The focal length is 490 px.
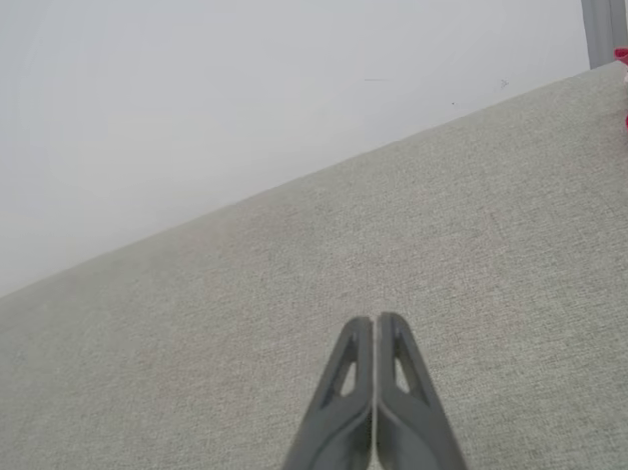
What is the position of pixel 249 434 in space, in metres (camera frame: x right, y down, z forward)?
(-0.031, 0.099, 0.247)

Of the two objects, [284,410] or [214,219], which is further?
[214,219]

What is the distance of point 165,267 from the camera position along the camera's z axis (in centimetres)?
44.0

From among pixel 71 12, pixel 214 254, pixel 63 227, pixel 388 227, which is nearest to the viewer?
pixel 388 227

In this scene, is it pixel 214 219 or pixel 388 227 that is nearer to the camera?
pixel 388 227

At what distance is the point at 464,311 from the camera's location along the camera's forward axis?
9.60 inches

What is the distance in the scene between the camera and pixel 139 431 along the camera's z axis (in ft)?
0.933

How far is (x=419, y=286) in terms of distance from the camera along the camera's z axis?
0.272 metres

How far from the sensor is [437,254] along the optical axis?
0.939ft

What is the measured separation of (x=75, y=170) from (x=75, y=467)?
508mm

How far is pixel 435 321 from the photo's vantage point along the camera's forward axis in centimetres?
24.7

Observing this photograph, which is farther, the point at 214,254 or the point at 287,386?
the point at 214,254

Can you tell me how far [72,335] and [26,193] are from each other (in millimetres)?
403

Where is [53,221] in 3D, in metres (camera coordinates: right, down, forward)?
(-0.374, -0.019, 0.751)

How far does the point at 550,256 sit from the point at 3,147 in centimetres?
70.7

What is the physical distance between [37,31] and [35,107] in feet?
0.321

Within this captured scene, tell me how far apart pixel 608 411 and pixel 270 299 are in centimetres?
20.5

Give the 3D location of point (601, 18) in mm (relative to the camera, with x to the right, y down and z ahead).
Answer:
(354, -268, 579)

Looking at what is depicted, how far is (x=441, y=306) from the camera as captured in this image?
0.253 meters

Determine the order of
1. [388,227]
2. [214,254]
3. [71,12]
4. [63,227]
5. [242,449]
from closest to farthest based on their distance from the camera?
[242,449] → [388,227] → [214,254] → [71,12] → [63,227]

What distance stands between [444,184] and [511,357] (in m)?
0.162

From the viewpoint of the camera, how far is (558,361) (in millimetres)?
202

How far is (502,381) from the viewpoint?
0.679ft
